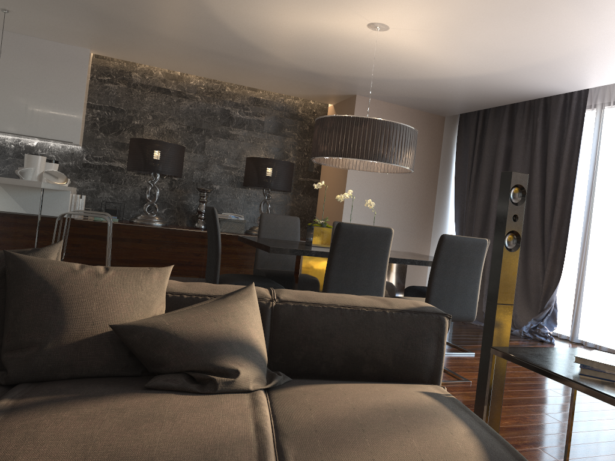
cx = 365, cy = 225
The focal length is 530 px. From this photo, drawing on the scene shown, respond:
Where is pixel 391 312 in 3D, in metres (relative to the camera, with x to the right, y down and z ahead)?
(0.10, 0.33, 2.02)

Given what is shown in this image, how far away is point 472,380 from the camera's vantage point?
141 inches

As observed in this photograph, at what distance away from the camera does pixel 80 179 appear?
602 cm

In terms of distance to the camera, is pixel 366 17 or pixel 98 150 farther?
pixel 98 150

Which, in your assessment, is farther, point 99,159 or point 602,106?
point 99,159

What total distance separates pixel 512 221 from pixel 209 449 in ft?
5.19

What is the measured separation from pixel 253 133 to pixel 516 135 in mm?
3267

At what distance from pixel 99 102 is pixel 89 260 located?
188 cm

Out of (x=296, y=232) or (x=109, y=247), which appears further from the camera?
(x=296, y=232)

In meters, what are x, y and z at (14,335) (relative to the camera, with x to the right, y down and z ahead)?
(-0.97, 0.31, 1.46)

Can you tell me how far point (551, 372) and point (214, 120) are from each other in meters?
5.76

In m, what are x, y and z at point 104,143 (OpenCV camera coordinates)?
(-3.02, -0.95, 6.10)

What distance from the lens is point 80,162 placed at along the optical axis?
602 cm

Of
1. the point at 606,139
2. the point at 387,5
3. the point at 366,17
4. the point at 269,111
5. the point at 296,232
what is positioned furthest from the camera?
the point at 269,111

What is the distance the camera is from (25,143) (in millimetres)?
5765

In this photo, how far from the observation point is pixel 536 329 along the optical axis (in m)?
5.51

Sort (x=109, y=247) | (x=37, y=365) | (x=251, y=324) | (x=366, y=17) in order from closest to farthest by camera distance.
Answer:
(x=37, y=365), (x=251, y=324), (x=366, y=17), (x=109, y=247)

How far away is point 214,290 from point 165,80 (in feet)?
17.0

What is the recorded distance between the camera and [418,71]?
5.11m

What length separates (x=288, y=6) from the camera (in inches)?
154

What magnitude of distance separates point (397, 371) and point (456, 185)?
531cm

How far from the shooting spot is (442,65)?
191 inches

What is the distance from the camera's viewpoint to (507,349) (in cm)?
198
